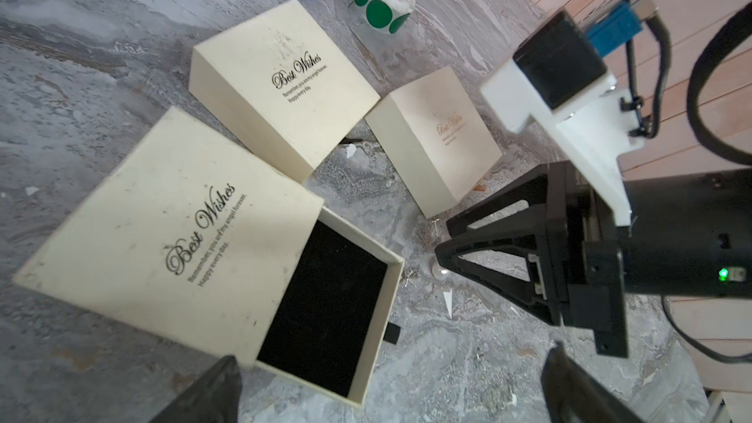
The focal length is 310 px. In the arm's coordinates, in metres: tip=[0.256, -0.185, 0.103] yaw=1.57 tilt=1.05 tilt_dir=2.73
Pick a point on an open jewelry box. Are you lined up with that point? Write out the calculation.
Open jewelry box: at (152, 232)
Where the gripper would land, going straight down: (309, 358)
Error right in the image ≈ -0.073 m
Error up in the image ≈ 0.041 m
Image right, in the arm's axes = (cos(yaw), sin(yaw)) = (cos(1.57), sin(1.57)) = (0.001, 1.000)
Image up, in the arm's axes = (-sin(yaw), cos(yaw)) = (-1.000, 0.001)
Move = error right × image right + error up × image up = -0.073 × (0.001, 1.000) + 0.041 × (-1.000, 0.001) = (-0.041, -0.073) m
Goal = tip + move = (0.256, -0.185) + (-0.041, -0.073) = (0.215, -0.258) m
Length of the move = √((-0.041)² + (-0.073)²) = 0.084 m
Lined up (within 0.02 m)? 0.084 ≥ 0.02, so no
